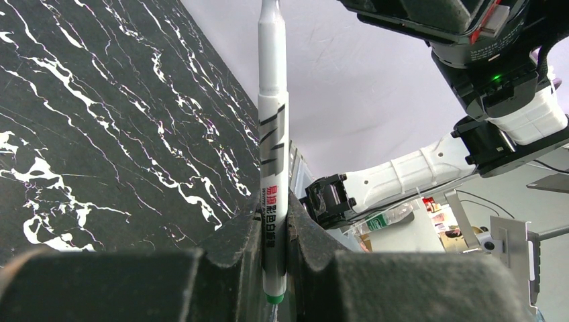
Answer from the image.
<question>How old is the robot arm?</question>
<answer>Can't tell from the photo.</answer>
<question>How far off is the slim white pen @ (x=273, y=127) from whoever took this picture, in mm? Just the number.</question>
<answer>95</answer>
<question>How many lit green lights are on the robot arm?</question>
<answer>One.</answer>
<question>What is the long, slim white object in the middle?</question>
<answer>It looks like a white pen or marker with dark and red printing on it.</answer>
